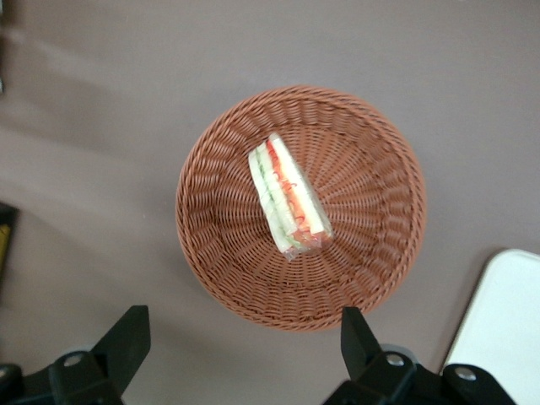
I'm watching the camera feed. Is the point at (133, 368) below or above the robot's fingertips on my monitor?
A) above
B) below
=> B
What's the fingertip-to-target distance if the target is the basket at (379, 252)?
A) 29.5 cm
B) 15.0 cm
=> A
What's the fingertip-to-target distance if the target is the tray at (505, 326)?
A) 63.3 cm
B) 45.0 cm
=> B
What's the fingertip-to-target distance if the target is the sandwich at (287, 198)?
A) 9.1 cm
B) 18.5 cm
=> B
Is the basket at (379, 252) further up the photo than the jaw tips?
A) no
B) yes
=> B
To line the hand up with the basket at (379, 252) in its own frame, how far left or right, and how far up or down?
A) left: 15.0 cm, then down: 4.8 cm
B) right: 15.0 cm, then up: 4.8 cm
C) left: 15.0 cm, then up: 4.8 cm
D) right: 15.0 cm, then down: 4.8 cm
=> D
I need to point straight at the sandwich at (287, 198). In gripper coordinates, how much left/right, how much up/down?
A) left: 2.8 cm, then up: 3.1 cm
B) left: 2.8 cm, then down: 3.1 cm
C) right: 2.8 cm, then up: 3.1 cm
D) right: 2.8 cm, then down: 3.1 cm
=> C
